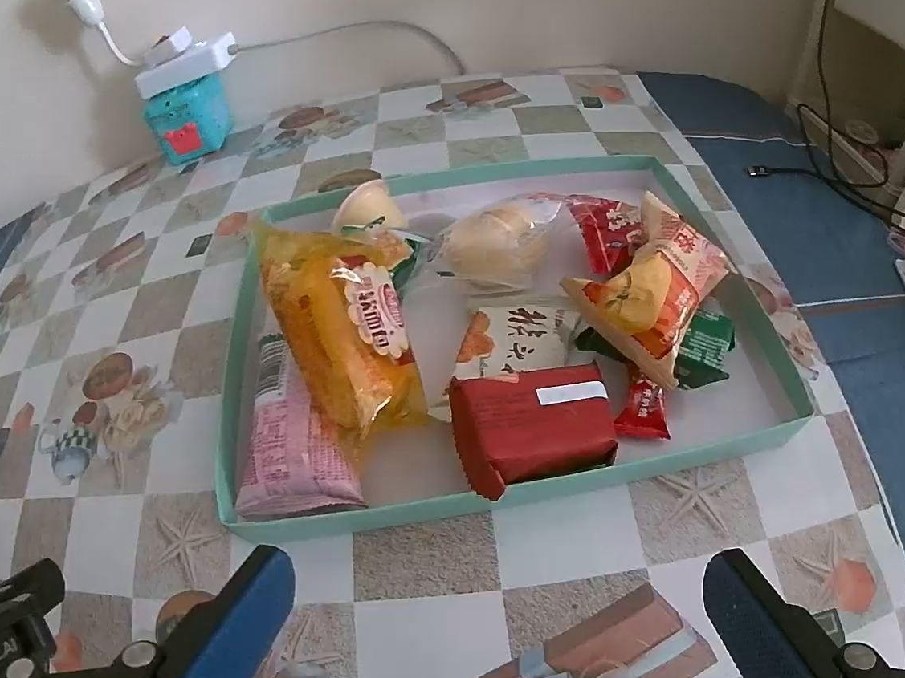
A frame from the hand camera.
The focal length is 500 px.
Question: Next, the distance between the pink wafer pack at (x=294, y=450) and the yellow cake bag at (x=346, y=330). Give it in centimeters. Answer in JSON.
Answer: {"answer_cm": 5.9}

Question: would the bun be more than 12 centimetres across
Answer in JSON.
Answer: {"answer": false}

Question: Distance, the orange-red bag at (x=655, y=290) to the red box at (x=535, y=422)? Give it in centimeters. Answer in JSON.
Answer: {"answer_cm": 8.0}

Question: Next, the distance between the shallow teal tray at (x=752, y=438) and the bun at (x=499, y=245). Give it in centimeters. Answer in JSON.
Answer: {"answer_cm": 16.2}

